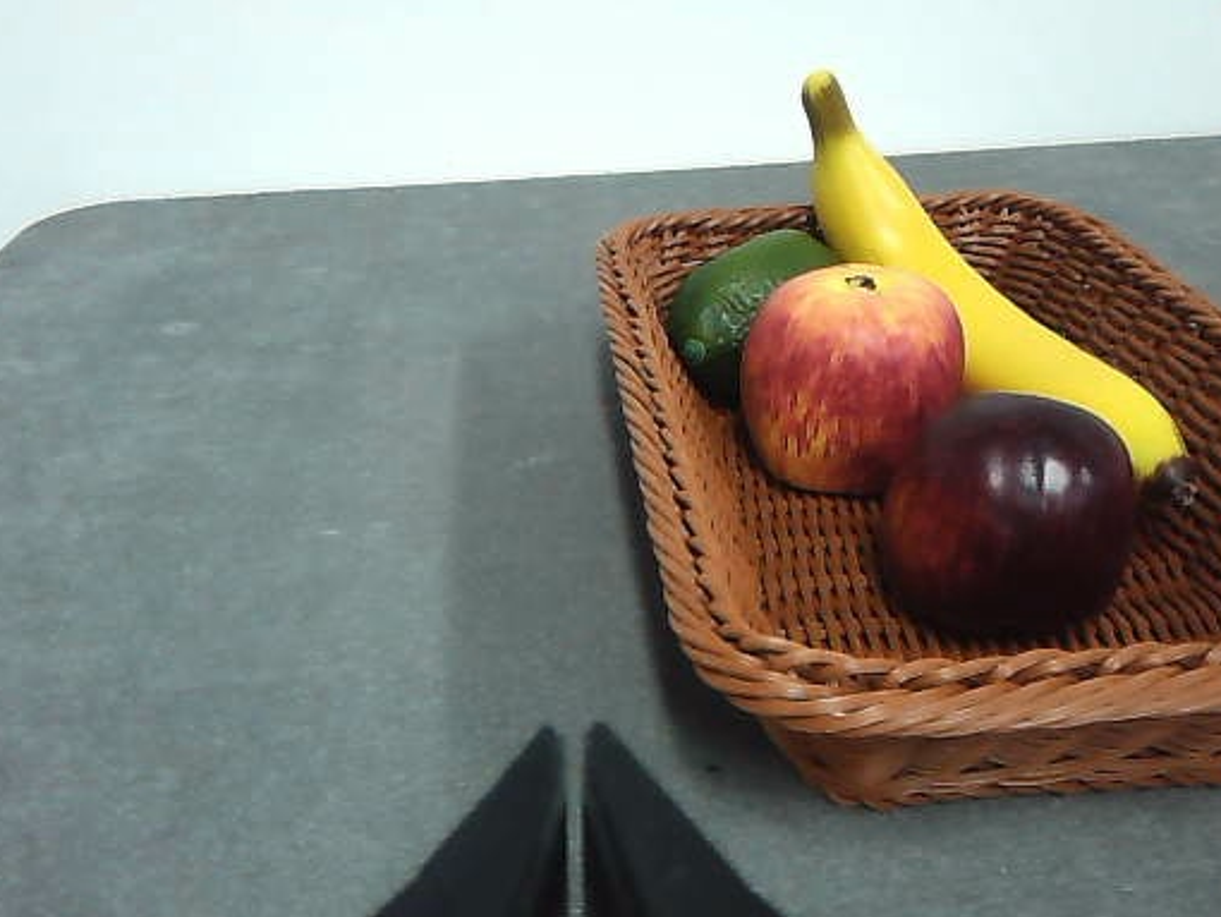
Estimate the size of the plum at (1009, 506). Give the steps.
Real size ≈ 6.4 cm
Edges: (983, 637), (1032, 395)
Apparent size = √((1032 − 983)² + (637 − 395)²) = 247 px
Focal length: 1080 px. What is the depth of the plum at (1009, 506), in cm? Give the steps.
Distance = focal length × real size ÷ apparent size = 1080 × 6.4 ÷ 247 = 28.0 cm
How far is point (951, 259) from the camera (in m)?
0.393
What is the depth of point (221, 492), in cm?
39.5
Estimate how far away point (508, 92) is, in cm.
67.9
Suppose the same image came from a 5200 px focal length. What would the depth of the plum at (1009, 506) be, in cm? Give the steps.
Distance = focal length × real size ÷ apparent size = 5200 × 6.4 ÷ 247 = 134.7 cm
